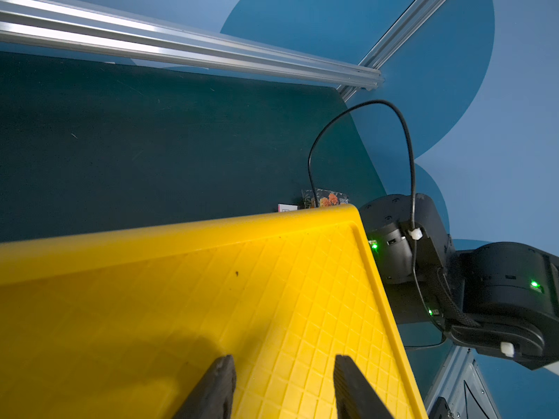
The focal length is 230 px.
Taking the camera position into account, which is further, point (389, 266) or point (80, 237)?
point (389, 266)

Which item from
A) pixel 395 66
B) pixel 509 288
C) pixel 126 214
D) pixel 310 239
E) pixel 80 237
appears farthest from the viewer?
pixel 395 66

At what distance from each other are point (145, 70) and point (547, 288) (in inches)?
19.18

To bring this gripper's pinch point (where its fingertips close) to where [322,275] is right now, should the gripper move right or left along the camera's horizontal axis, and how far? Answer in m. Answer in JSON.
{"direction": "right", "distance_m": 0.023}

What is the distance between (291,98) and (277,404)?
500 mm

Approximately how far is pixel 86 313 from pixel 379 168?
695 mm

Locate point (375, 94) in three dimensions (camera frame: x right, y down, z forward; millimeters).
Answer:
(253, -281, 631)

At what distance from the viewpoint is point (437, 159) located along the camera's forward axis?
1.829 feet

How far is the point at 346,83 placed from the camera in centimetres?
54.3

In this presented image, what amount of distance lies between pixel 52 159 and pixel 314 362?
0.321 metres

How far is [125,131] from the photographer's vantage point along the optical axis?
306 millimetres

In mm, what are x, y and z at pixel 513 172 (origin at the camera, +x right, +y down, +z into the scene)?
(470, -69, 468)

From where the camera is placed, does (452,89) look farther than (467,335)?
Yes

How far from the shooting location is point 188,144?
13.61 inches

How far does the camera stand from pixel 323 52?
1.674 ft

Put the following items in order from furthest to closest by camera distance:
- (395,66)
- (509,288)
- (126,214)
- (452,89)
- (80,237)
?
(395,66) > (452,89) > (126,214) > (509,288) > (80,237)

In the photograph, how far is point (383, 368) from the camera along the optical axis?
0.135 meters

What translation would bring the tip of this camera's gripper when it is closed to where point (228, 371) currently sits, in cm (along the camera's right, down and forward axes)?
(-2.0, -0.1, -1.1)

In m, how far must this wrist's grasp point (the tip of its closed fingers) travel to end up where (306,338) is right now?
0.028

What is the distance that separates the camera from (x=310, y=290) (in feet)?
0.417

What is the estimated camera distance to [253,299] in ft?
0.359

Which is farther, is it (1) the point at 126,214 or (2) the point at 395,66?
(2) the point at 395,66

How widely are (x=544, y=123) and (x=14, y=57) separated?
787 millimetres

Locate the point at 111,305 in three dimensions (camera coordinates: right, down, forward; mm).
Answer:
(-59, 32, 82)

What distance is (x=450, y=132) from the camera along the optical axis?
1.736 feet

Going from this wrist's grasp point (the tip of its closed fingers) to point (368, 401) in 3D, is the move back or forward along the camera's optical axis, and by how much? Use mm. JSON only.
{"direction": "back", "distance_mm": 29}

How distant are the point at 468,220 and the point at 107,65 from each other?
2.395 ft
